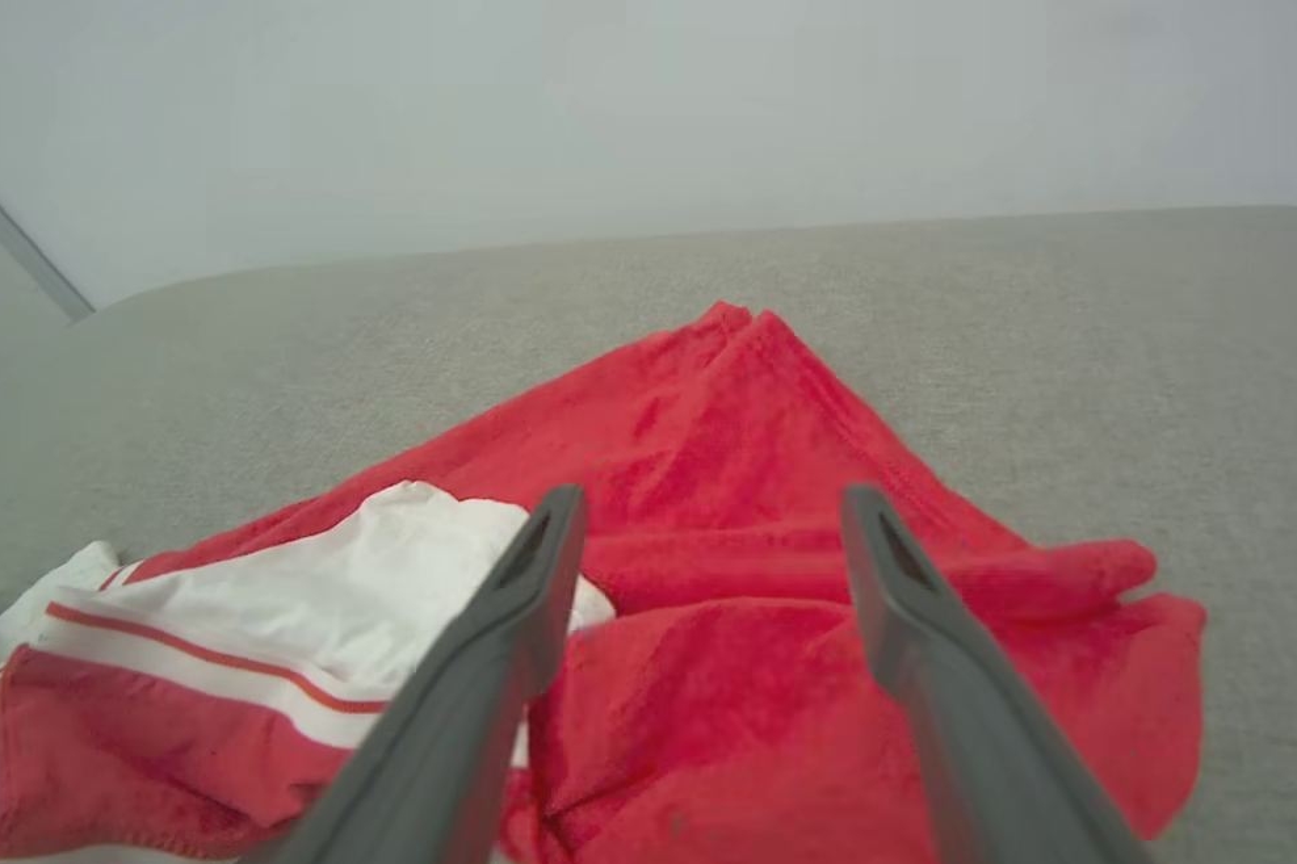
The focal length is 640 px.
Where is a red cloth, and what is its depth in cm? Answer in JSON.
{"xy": [718, 805], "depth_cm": 15.9}
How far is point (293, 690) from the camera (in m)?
0.189
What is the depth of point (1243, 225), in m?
0.353
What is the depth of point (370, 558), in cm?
23.7
